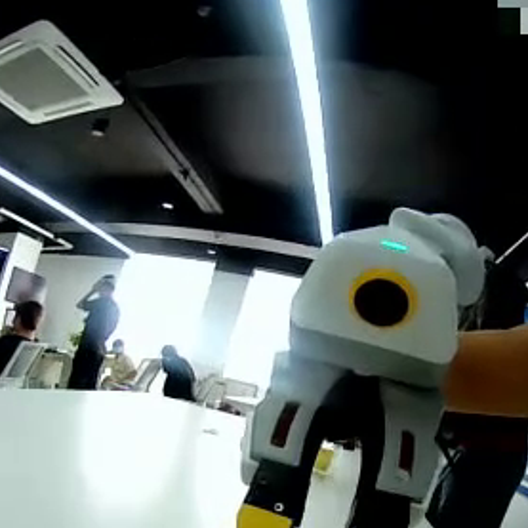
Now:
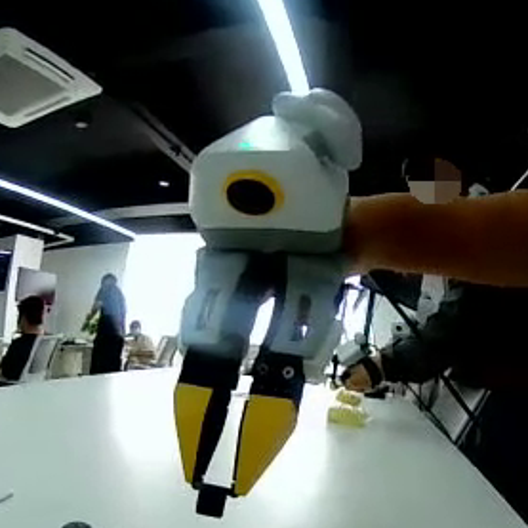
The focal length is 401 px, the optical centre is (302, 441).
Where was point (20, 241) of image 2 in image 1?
[19, 239]
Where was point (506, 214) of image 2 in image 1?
moved
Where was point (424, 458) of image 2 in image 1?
hidden
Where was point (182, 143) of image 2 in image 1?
[191, 168]
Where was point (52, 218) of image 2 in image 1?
[54, 222]
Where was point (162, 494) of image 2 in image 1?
out of view
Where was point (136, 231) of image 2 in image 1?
[132, 249]
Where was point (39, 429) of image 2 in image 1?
[4, 440]
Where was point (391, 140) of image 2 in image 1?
[395, 192]
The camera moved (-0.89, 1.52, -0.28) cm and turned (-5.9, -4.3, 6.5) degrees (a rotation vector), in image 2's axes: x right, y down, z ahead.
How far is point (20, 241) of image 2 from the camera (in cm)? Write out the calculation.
Match in image 1: (19, 239)
Lens distortion: too large to triangulate
Depth by eye ≈ 426.5 cm
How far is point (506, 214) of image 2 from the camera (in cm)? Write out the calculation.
Match in image 1: it moved, so can't triangulate
Depth by eye ≈ 24.8 cm
